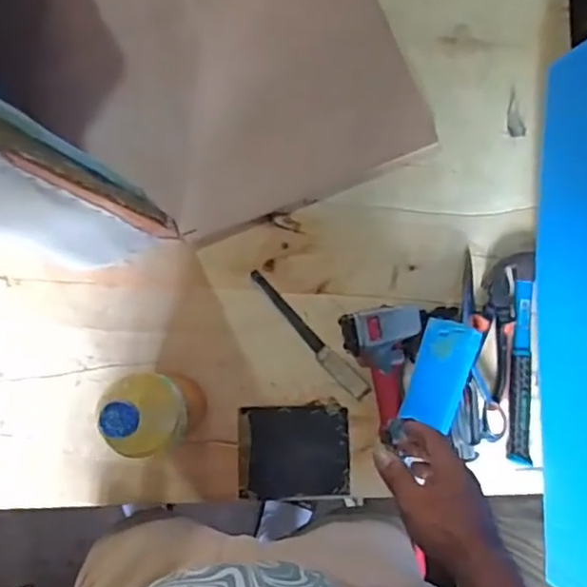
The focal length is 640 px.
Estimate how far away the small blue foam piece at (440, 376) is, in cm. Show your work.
Edges: (459, 322), (423, 424)
Real size ≈ 13.1 cm
Size in the image = √((459 - 423)² + (424 - 322)²) = 108 px
Depth = focal length · real size / size in the image = 640 · 13.1 / 108 = 77.6 cm
